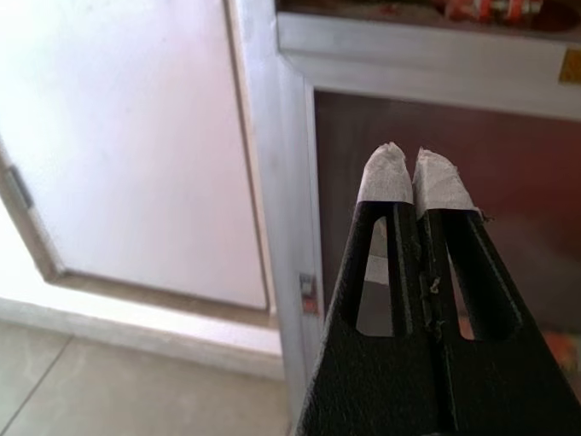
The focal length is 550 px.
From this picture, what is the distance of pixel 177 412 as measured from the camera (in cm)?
129.0

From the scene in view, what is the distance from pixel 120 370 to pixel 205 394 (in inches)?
8.56

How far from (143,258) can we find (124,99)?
0.402 metres

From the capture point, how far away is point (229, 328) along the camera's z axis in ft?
4.070

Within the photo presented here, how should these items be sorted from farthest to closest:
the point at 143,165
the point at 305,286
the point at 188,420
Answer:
the point at 188,420 → the point at 143,165 → the point at 305,286

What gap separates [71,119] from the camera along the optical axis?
1020mm

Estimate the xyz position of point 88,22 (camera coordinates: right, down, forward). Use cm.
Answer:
(-30.0, -29.5, 86.9)

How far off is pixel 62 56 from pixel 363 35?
608 millimetres

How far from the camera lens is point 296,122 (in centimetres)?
60.0

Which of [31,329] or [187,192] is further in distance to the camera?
[31,329]

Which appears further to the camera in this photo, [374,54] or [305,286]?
[305,286]

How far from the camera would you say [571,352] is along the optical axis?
70.5 cm

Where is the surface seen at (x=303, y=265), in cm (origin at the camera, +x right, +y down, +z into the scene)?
(2.1, 6.4, 75.5)

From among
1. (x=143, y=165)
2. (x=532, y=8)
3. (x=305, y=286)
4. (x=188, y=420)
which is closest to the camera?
(x=532, y=8)

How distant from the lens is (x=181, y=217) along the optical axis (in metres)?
1.104

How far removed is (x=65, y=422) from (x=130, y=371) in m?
0.161

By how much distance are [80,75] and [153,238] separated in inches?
14.32

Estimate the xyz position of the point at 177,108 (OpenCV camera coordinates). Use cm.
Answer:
(-17.8, -17.8, 92.7)

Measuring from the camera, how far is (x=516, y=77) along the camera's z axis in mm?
484

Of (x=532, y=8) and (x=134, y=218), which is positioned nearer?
(x=532, y=8)

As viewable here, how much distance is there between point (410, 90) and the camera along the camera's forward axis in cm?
52.8

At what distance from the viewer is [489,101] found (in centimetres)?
50.9

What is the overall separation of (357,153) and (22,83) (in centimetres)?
67.9
